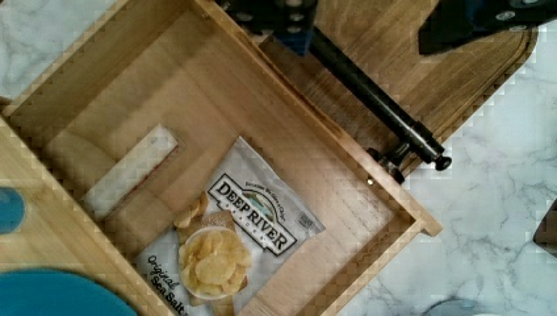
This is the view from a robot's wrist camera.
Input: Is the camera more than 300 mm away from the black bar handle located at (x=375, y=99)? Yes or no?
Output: yes
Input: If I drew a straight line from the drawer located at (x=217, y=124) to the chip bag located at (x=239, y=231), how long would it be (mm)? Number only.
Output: 125
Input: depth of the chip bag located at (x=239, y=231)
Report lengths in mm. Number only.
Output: 409
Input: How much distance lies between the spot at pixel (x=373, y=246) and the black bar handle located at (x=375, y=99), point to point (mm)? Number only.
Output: 144
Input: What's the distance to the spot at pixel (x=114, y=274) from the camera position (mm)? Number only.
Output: 346
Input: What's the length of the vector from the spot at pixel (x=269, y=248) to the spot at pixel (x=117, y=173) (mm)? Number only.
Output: 177
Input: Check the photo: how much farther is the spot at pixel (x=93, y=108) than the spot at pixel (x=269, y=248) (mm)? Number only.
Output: 65
